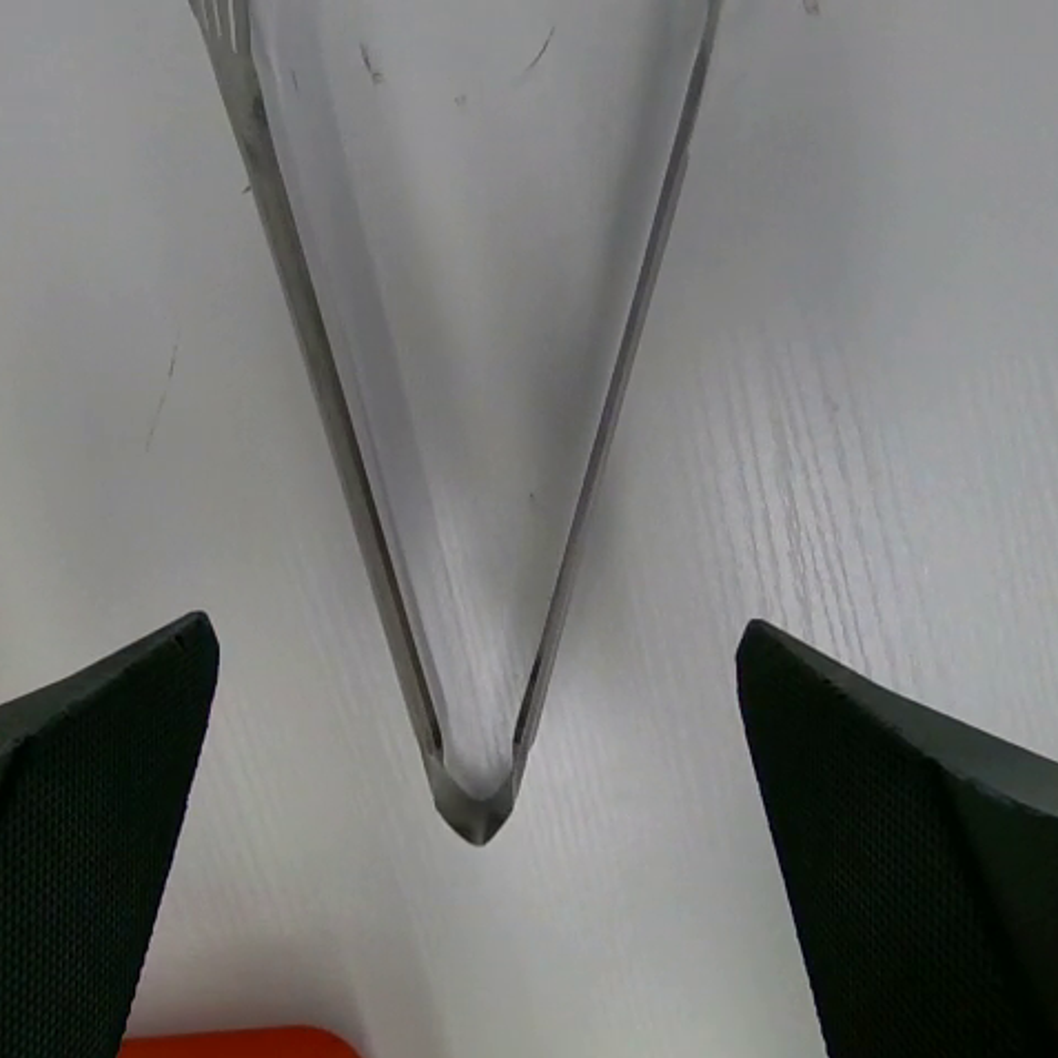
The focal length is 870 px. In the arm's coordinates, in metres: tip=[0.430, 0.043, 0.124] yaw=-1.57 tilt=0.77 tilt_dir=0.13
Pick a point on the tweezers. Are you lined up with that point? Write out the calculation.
Tweezers: at (256, 149)
Where the gripper would land if it went straight down: (523, 553)
Gap right in the picture ≈ -0.075 m
Gap up in the picture ≈ 0.112 m
Picture right, in the arm's axes = (cos(yaw), sin(yaw)) = (cos(-1.57), sin(-1.57)) = (0.001, -1.000)
Picture up, in the arm's axes = (-sin(yaw), cos(yaw)) = (1.000, 0.001)
Move = gap right * picture right + gap up * picture up = -0.075 * (0.001, -1.000) + 0.112 * (1.000, 0.001) = (0.112, 0.075) m
Target = tip + move = (0.430, 0.043) + (0.112, 0.075) = (0.542, 0.118) m
Distance to move = sqrt(0.112^2 + 0.075^2) = 0.135 m
Lined up (within 0.02 m)? 0.135 >= 0.02, so no
